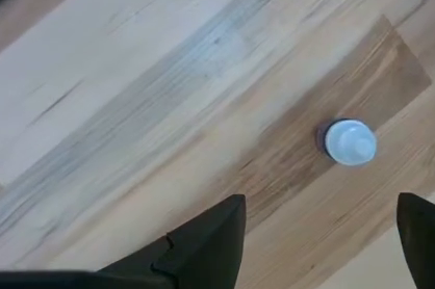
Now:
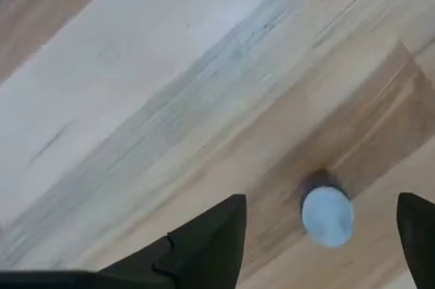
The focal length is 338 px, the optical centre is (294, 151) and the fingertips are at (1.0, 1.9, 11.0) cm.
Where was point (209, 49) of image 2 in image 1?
[210, 19]
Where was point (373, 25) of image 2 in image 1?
[359, 0]
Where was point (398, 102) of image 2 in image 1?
[383, 67]
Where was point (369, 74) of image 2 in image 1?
[357, 42]
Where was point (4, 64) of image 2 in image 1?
[5, 34]
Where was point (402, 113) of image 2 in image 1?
[386, 78]
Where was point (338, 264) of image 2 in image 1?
[332, 219]
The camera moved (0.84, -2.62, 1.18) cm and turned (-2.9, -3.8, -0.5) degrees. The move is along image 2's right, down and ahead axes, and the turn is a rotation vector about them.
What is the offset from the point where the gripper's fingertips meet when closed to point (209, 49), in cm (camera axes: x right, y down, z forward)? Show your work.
Same point in image 1: (210, 19)
Lens distortion: small
With the camera's turn undone = (210, 19) rotated by (2.9, 3.8, 0.5) degrees = (233, 0)
Parallax in y = 0 − 49 = -49 px
Pixels from centre = 0 − 151 = -151 px
Depth = (focal length × move down − pixels from centre × move ahead) / parallax = (338 × (-2.62) − (-151) × 1.18) / (-49) = (-885.56 − (-178.18)) / (-49) = -707.38 / (-49) = 14.4 cm
Right of the camera = (x − centre x) × depth / focal length = (209 − 294) × 14.4 / 338 = -3.6 cm
Down from the camera = (y − centre y) × depth / focal length = (49 − 151) × 14.4 / 338 = -4.3 cm
From the fingertips = (right, down, depth) − fingertips = (-3.6, -4.3, 14.4) − (1.0, 1.9, 11.0) = (-4.6, -6.2, 3.4) cm
If I closed now, would that point be between the fingertips? no
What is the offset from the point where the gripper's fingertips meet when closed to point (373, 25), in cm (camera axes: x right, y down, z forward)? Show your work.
Same point in image 1: (359, 0)
Lens distortion: small
With the camera's turn undone = (359, 0) rotated by (2.9, 3.8, 0.5) degrees = (386, -23)
Parallax in y = -23 − 25 = -48 px
Pixels from centre = -23 − 151 = -174 px
Depth = (focal length × move down − pixels from centre × move ahead) / parallax = (338 × (-2.62) − (-174) × 1.18) / (-48) = (-885.56 − (-205.32)) / (-48) = -680.24 / (-48) = 14.2 cm
Right of the camera = (x − centre x) × depth / focal length = (373 − 294) × 14.2 / 338 = 3.3 cm
Down from the camera = (y − centre y) × depth / focal length = (25 − 151) × 14.2 / 338 = -5.3 cm
From the fingertips = (right, down, depth) − fingertips = (3.3, -5.3, 14.2) − (1.0, 1.9, 11.0) = (2.3, -7.2, 3.2) cm
If I closed now, would that point be between the fingertips? no
